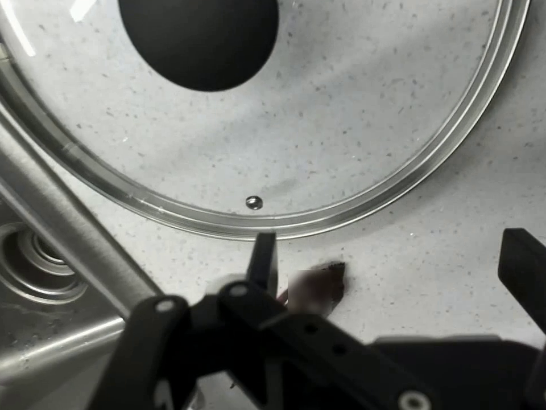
### What's the camera depth reading for the surface at (375, 204)? Answer in a sentence.
I'd estimate 24.9 cm.

### Let me check the distance from the surface at (329, 359) to the surface at (245, 213). Tell me briefly.
19.9 cm or so.

### Guess how far the surface at (154, 167) is from the lens. Answer in a sentence.
I'd say 26.5 cm.

### Kindly provide the distance between the surface at (239, 162) and the surface at (472, 179). Tell me briefly.
Around 14.2 cm, point to point.

### Does the surface at (329, 359) lie farther from the camera than the surface at (245, 213)? True or false?
false

### what is distance between the surface at (375, 204) and the surface at (496, 205)
Answer in a sentence.
It comes to 7.8 cm.

### Distance of the surface at (472, 179) from the lens? Tell me briefly.
24.3 cm, roughly.

### The surface at (239, 162) is less than 60 cm from camera, true? True or false?
true

